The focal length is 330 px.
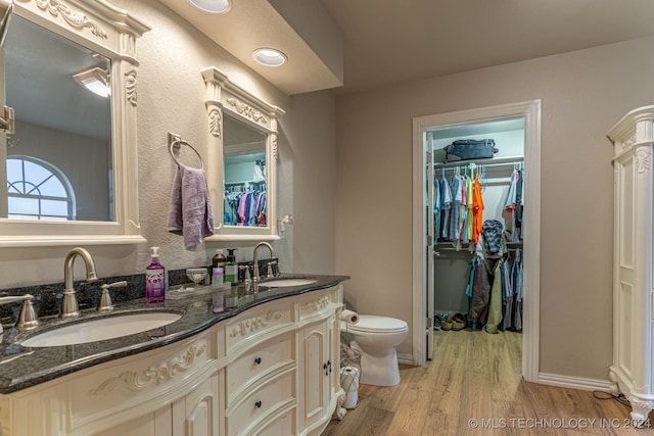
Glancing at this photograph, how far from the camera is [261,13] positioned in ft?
5.03

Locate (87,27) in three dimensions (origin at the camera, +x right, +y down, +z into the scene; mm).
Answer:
(-851, -679, 1186)

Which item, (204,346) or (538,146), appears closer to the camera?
(204,346)

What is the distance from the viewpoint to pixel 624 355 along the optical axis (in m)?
2.13

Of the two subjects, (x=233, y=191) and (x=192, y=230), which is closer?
(x=192, y=230)

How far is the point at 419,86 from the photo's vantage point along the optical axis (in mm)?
2895

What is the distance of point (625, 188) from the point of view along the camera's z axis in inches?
84.6

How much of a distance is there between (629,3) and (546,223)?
1.40 m

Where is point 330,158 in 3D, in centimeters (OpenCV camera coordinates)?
(3, -54, 307)

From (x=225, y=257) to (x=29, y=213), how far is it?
0.85 meters

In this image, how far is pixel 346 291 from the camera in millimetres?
3150

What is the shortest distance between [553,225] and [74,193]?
9.46ft

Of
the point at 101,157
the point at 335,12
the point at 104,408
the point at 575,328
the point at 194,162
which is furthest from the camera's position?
the point at 575,328

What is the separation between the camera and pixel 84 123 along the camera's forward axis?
1188 millimetres

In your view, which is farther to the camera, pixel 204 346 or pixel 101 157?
pixel 101 157

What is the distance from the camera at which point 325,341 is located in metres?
1.76

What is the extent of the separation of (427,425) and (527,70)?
2606mm

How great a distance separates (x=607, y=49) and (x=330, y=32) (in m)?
1.99

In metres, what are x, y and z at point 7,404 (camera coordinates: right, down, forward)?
(-0.60, 0.35, 0.63)

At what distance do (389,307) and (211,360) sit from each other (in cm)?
216

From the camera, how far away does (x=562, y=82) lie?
247 centimetres

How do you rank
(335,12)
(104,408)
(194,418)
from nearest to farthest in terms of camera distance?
(104,408)
(194,418)
(335,12)

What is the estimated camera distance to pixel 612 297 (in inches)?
91.8
